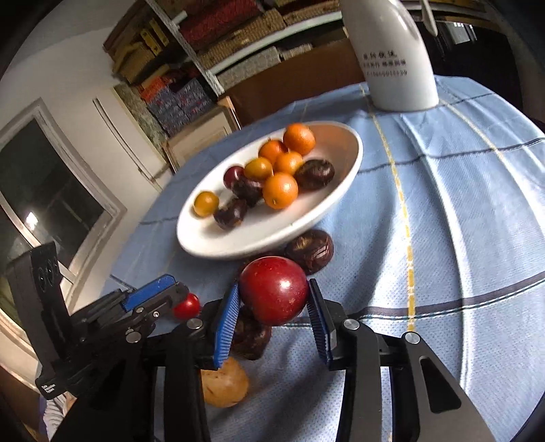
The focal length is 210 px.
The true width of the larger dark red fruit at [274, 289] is four centimetres.
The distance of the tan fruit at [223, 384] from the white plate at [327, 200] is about fifteen centimetres.
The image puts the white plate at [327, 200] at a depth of fifteen centimetres.
